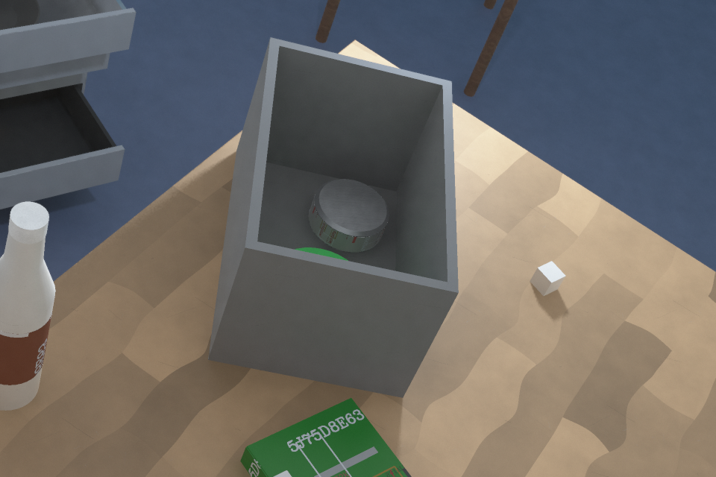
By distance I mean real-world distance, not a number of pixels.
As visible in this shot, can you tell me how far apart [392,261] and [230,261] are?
0.756 ft

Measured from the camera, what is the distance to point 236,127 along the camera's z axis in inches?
111.16

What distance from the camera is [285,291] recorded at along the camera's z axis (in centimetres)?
119.1

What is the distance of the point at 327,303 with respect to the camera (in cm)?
120.2

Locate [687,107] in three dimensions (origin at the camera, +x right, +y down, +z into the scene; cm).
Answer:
(85.1, -33.8, 334.8)

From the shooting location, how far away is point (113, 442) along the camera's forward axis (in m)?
1.179

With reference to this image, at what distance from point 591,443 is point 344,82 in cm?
45.8

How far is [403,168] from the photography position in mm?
1472

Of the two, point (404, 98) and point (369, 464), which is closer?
point (369, 464)

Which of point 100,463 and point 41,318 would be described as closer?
point 41,318

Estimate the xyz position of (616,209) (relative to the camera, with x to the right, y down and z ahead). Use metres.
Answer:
(0.318, -0.035, 1.593)

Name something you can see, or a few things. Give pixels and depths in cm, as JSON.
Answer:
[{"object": "bottle", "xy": [24, 305], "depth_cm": 106.8}]

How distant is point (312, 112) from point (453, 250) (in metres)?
0.282

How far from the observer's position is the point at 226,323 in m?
1.228

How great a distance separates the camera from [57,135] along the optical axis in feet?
8.245

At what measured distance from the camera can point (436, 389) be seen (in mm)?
1325

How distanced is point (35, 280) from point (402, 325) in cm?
34.9

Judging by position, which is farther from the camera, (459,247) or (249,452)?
(459,247)
